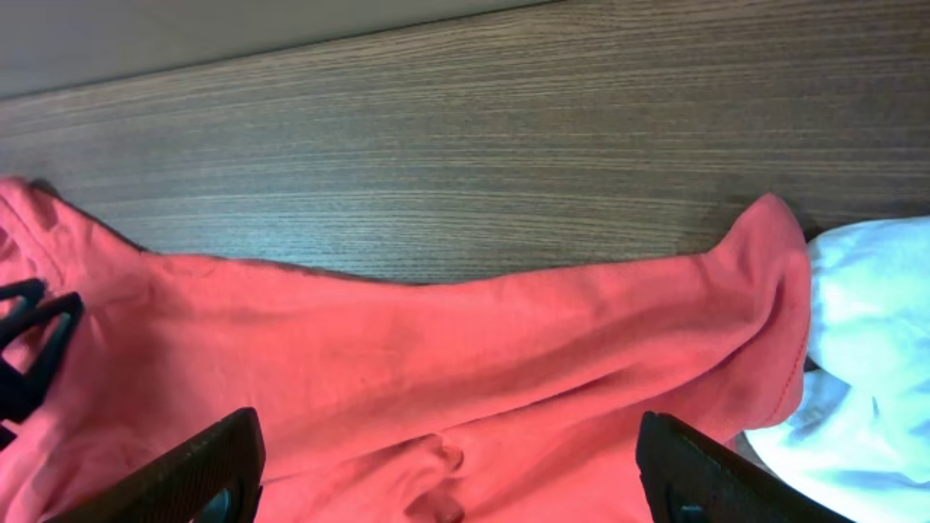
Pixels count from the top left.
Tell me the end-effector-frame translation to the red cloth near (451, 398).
0.6 cm left; 10.8 cm down; 13.6 cm forward
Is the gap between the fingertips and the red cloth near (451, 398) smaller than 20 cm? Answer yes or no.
yes
